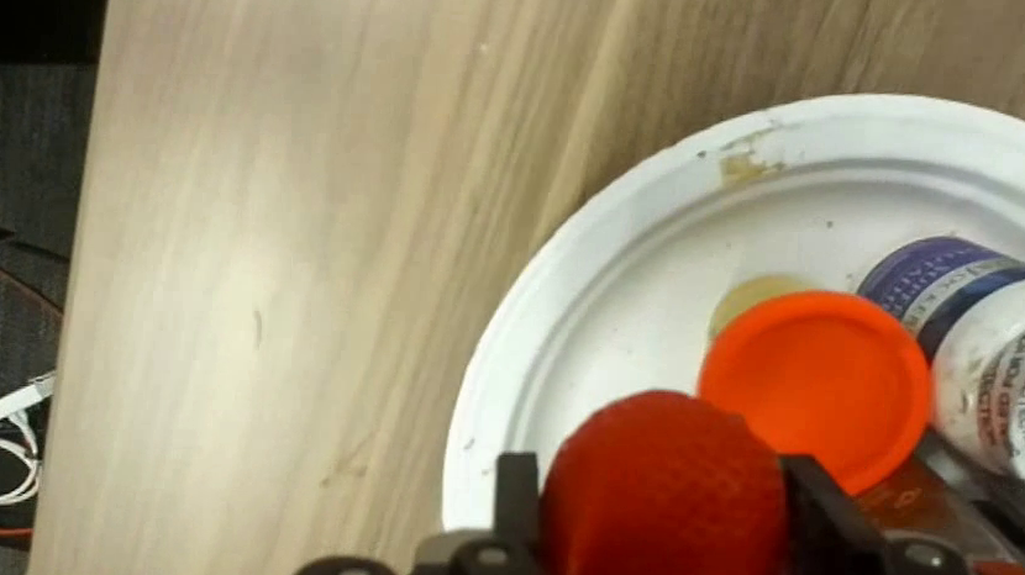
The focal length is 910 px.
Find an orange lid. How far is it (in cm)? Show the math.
Location: (816, 388)
Edges: (730, 321), (923, 435)
Apparent size = sqrt((923 - 730)^2 + (435 - 321)^2) = 224 px
Actual size: about 5.1 cm
Distance = focal length * actual size / apparent size = 910 * 5.1 / 224 = 20.7 cm
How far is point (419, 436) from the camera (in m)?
0.272
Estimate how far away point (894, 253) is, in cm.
24.3
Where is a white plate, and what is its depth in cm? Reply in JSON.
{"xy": [602, 318], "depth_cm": 25.5}
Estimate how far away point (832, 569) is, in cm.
13.9
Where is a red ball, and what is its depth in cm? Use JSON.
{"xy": [657, 542], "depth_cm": 14.5}
